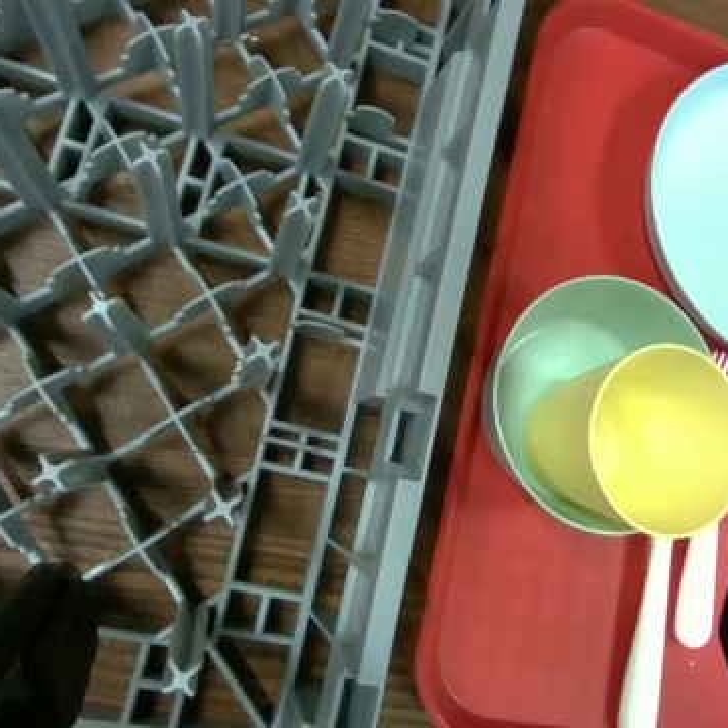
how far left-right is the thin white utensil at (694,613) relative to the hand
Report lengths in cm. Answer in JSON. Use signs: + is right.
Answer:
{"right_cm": 15.1}
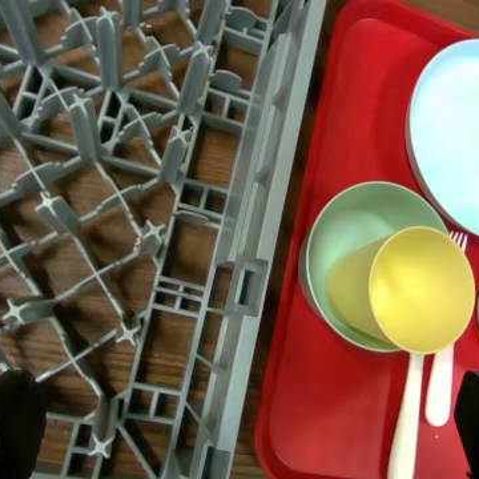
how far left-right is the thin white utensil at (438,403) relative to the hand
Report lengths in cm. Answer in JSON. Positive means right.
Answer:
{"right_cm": 15.1}
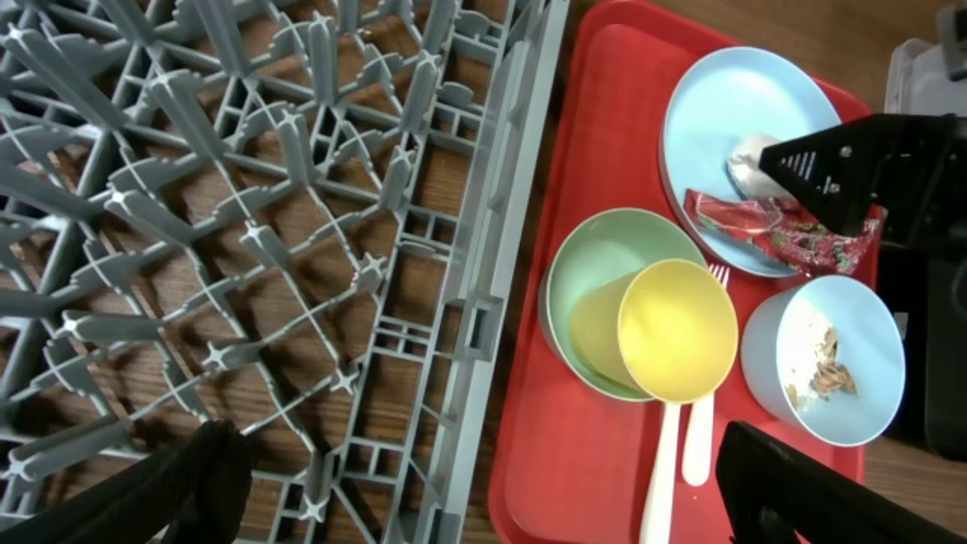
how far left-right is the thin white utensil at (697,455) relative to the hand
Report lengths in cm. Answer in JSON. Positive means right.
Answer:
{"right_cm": 15.2}
